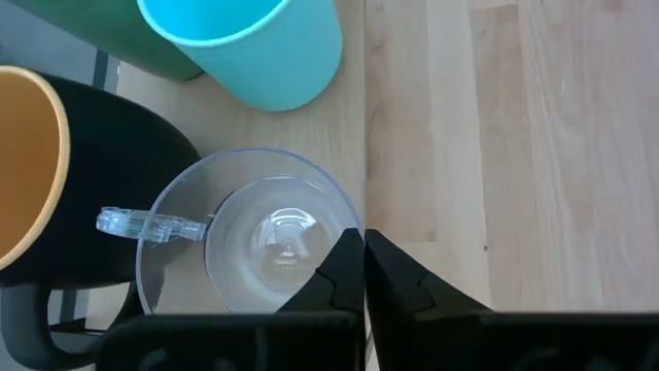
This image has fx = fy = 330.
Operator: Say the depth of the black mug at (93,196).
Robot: I'd say 14.0 cm.
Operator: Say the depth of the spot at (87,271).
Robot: I'd say 15.3 cm.
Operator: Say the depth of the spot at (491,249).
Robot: I'd say 31.5 cm.
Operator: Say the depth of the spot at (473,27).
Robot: I'd say 35.7 cm.
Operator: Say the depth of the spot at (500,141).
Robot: I'd say 33.0 cm.
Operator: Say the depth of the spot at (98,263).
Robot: I'd say 15.5 cm.
